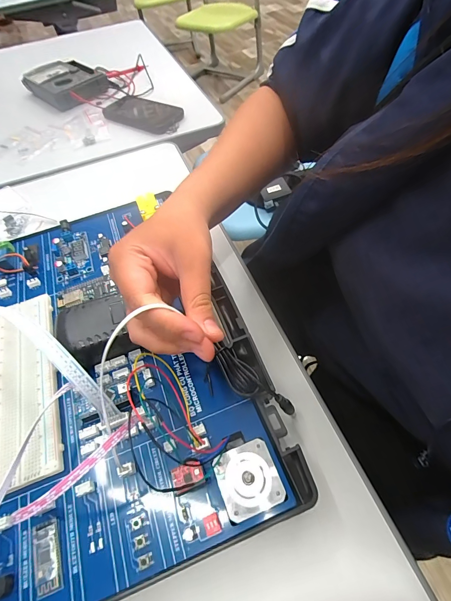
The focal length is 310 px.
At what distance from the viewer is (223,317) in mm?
309

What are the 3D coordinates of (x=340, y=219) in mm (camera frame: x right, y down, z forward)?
(85, -60, 231)

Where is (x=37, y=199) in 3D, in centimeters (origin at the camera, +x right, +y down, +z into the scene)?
(-31.1, -16.8, 49.6)

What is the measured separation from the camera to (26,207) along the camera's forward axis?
0.498 meters

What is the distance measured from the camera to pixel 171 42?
2152mm

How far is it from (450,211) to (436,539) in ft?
0.825

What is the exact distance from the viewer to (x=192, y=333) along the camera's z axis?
181 mm

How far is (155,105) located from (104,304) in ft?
1.517

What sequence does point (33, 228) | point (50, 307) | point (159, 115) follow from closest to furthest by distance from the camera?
1. point (50, 307)
2. point (33, 228)
3. point (159, 115)

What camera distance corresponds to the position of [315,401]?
29.1cm

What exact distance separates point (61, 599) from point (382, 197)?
0.322 metres

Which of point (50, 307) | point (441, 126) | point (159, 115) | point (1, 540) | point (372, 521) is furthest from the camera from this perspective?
point (159, 115)

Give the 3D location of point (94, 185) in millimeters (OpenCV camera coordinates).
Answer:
(-230, -201, 527)

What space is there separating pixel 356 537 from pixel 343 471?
0.041 meters

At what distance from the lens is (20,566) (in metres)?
0.206

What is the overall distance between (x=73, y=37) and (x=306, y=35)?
0.925 metres

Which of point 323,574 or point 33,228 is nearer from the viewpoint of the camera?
point 323,574

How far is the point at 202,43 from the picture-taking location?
199.0 centimetres

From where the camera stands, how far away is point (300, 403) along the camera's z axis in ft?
0.951

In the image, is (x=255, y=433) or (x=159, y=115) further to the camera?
(x=159, y=115)

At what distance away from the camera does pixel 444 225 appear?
0.179 m

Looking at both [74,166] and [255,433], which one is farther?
[74,166]

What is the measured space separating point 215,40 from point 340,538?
2.330 metres
